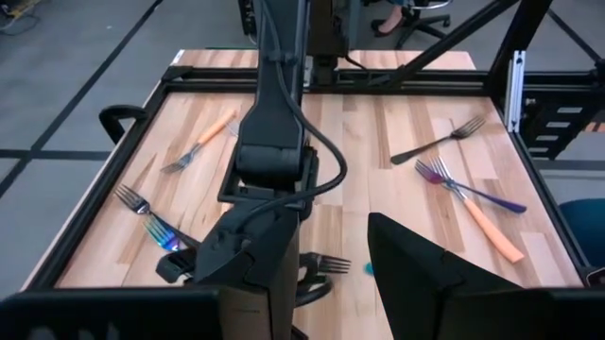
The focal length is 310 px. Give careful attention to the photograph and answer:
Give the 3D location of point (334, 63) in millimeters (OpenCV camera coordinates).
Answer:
(60, -231, 646)

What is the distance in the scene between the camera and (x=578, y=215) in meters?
0.606

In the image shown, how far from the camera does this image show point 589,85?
639 millimetres

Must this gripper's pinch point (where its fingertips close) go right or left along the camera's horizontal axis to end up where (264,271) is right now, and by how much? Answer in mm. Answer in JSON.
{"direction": "left", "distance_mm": 19}

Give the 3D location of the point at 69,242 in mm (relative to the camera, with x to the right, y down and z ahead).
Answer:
(-357, 105, 458)

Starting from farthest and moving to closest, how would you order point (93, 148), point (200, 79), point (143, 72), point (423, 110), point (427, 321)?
point (143, 72), point (93, 148), point (200, 79), point (423, 110), point (427, 321)

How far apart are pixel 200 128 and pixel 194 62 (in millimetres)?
256

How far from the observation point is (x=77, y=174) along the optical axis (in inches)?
66.01

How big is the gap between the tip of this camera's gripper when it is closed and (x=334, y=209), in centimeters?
38.7

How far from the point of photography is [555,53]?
222.2cm

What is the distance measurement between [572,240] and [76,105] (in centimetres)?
261.4

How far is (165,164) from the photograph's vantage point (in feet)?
1.863

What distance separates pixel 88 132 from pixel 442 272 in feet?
7.590

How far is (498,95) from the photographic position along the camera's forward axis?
2.088 feet

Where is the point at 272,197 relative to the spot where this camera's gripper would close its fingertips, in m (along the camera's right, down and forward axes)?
(-0.039, 0.003, 0.160)

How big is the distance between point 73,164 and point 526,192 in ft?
6.846

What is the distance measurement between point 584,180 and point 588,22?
1.905 metres

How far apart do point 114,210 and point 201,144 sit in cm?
18.8

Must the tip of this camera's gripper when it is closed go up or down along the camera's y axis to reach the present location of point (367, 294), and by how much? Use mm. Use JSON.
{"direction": "down", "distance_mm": 143}

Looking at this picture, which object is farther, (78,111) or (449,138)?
(78,111)

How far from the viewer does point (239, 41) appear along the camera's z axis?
250.0 centimetres

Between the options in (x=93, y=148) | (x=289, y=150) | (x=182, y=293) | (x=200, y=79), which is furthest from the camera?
(x=93, y=148)

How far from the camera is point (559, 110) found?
660 mm

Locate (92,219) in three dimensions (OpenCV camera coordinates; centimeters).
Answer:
(-34.7, 7.6, 49.2)

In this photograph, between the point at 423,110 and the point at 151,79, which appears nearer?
the point at 423,110

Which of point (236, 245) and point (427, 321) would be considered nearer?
point (427, 321)

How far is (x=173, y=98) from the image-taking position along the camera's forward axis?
2.278 feet
